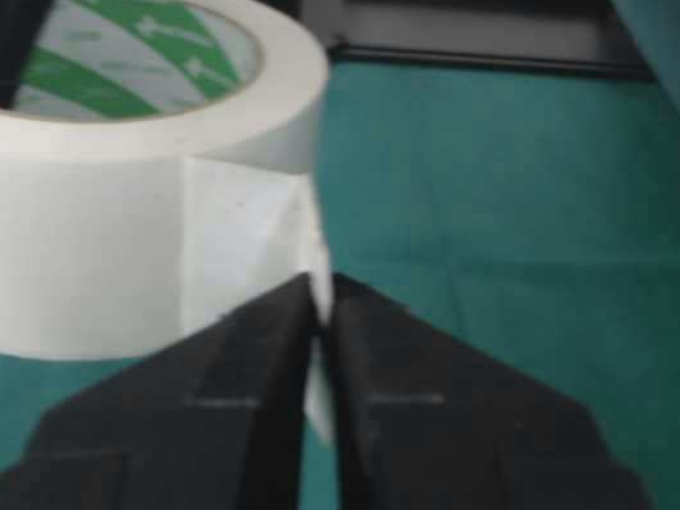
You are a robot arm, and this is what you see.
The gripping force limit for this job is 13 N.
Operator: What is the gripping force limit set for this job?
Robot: 13 N
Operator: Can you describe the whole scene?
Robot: A roll of white tape with a green and white patterned inner core fills the left side, and its loose end is at the tips of two dark gripper fingers. Behind it is a teal surface with faint crease lines. A dark object with a straight edge runs along the top.
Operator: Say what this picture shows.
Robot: Dark gripper fingers are at the loose end of a big roll of white tape, with a teal surface behind.
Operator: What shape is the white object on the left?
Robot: A hollow cylinder, like a ring
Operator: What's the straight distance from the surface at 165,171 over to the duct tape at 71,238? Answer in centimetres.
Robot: 2.1
